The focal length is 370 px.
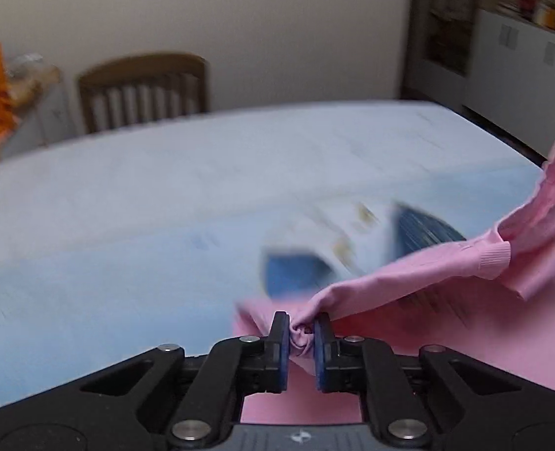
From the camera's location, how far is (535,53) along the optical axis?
66.00 inches

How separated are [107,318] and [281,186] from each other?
0.276 meters

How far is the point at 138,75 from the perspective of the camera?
1082 mm

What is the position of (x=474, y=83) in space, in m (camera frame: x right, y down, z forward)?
(1.421, -1.055, 2.288)

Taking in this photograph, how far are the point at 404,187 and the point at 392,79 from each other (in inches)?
43.76

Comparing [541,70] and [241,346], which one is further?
[541,70]

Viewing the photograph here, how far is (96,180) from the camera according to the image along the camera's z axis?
499mm

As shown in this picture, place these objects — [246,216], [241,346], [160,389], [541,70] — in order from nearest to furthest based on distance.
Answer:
1. [160,389]
2. [241,346]
3. [246,216]
4. [541,70]

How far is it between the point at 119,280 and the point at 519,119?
247.5 centimetres

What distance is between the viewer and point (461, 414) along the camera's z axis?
0.196 ft

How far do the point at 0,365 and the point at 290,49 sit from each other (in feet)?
4.135

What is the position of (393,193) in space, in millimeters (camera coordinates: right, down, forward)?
(153, -43, 474)

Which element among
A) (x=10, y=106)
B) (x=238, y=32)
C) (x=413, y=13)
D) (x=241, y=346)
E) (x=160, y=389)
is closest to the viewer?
(x=160, y=389)

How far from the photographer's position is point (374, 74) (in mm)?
1366

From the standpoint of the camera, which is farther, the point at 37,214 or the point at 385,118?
the point at 385,118

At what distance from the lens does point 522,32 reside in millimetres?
1720

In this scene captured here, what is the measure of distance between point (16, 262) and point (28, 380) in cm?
17.3

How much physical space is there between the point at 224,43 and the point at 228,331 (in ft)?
3.623

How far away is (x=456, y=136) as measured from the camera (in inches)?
25.00

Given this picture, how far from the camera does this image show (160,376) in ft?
0.254

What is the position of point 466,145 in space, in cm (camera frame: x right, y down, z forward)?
(34.6, -15.1, 61.1)

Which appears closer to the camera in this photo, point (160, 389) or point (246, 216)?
point (160, 389)

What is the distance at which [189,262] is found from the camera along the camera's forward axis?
1.222ft
